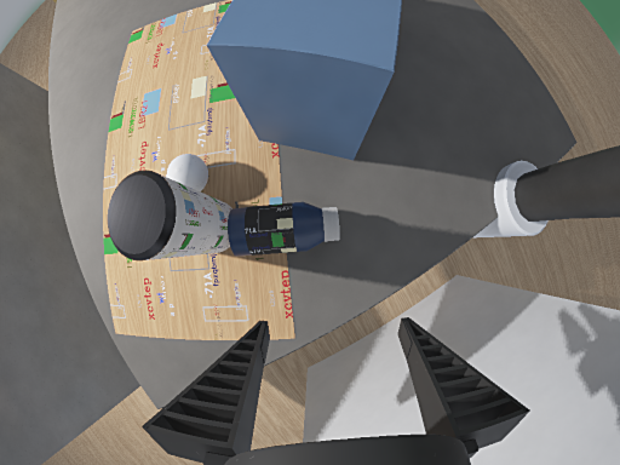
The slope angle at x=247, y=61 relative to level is 90 degrees.
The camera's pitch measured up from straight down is 2 degrees.
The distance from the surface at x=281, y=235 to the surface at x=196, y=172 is 101mm.
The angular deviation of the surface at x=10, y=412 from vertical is 0 degrees.
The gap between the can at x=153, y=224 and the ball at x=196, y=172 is 8mm.
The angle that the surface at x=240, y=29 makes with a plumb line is 90 degrees.
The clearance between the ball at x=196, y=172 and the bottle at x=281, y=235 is 41mm.
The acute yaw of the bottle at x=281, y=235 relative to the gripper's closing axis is 4 degrees.
